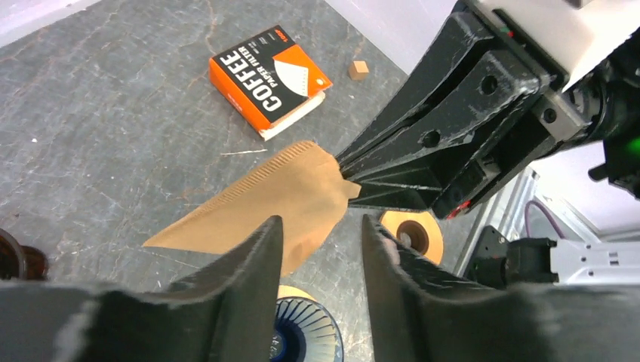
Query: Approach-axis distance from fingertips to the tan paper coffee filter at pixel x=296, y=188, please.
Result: 1.8 centimeters
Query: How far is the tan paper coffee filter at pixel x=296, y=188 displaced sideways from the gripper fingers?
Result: left: 1.2 centimeters
